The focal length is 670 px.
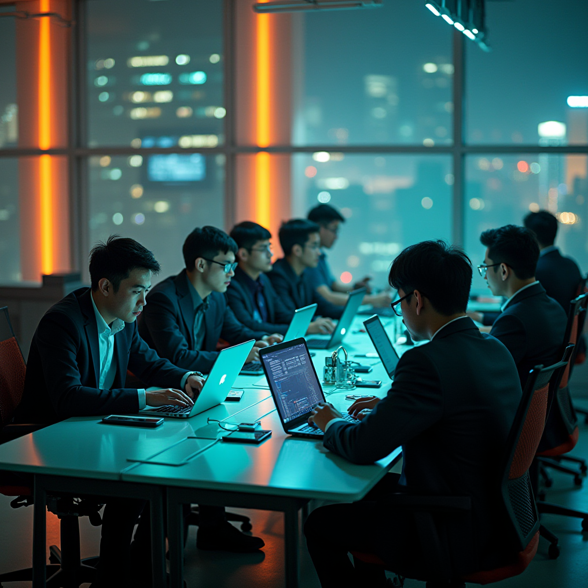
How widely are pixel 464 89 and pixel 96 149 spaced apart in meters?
3.76

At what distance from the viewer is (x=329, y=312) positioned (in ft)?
17.0

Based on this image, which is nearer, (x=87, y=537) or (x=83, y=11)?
(x=87, y=537)

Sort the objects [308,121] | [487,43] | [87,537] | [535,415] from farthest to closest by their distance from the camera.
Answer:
1. [308,121]
2. [487,43]
3. [87,537]
4. [535,415]

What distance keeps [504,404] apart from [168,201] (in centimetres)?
564

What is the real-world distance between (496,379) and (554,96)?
5.24 metres

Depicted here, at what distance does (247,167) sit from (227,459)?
5.07 meters

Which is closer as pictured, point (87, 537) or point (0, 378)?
point (0, 378)

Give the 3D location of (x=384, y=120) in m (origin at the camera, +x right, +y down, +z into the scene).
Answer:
(0.88, -1.69, 6.54)

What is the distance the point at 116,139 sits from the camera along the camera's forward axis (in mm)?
7051

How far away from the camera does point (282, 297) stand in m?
4.99

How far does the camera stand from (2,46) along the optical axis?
7234 millimetres

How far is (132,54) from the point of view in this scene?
22.9 feet

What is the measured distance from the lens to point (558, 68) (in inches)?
248

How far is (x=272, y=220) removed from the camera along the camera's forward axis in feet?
22.5

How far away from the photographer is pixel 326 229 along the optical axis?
591 centimetres

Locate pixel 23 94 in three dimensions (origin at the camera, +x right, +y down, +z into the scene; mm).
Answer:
(-2900, -2143, 7203)

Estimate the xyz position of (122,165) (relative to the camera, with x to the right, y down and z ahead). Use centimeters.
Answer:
(-182, -136, 711)

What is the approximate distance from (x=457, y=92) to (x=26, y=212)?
4714mm

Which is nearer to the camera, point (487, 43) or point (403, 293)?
point (403, 293)

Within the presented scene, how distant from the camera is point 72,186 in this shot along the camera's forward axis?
7.14 metres

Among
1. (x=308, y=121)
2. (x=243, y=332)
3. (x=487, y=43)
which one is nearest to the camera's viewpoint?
(x=243, y=332)

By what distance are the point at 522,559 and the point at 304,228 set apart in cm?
338
